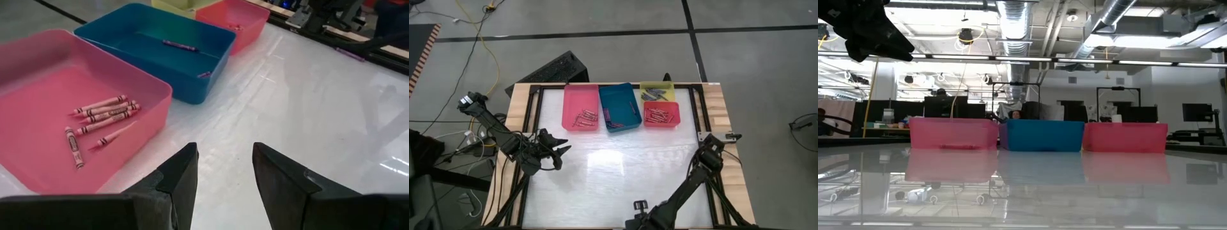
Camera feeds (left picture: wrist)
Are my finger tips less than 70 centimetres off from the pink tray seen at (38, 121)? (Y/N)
Y
